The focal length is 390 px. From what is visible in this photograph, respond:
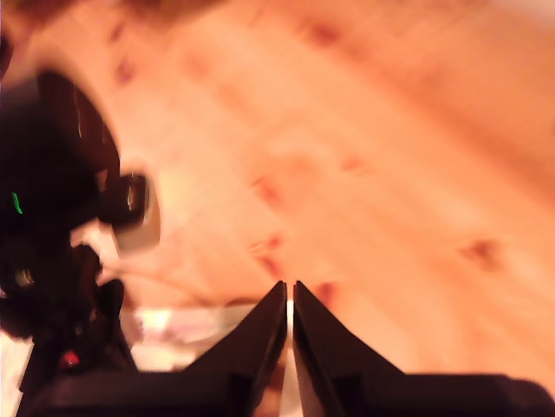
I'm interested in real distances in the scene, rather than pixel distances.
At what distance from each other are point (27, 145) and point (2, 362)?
0.803 feet

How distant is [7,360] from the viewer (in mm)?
325

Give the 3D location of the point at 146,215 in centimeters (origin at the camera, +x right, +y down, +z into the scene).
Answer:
(-7.9, 0.4, 22.8)

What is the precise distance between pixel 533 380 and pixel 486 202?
0.516 ft

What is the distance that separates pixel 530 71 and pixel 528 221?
198 millimetres

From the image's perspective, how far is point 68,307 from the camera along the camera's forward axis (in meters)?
0.235

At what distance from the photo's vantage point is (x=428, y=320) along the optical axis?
0.331m

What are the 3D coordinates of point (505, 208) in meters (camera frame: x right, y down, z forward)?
(0.211, 0.000, 0.376)

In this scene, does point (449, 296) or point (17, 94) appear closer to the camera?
point (17, 94)

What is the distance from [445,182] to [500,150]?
0.072 meters

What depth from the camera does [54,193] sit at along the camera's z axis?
198 mm

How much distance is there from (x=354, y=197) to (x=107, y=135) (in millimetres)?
236

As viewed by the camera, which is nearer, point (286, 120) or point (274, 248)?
point (274, 248)

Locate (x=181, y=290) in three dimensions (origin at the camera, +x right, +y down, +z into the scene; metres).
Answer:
(-0.089, 0.073, 0.350)

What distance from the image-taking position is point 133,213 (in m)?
0.225

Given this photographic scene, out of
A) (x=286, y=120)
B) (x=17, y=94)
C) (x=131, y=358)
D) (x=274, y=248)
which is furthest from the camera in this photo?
(x=286, y=120)

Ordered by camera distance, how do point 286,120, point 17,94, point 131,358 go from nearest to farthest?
1. point 17,94
2. point 131,358
3. point 286,120

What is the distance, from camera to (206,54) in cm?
49.2

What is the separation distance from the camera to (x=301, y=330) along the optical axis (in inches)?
4.01

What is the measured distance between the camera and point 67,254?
0.791ft

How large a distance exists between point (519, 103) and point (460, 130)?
0.255ft

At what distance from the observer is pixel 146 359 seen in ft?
1.062

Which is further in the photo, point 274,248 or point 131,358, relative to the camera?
point 274,248
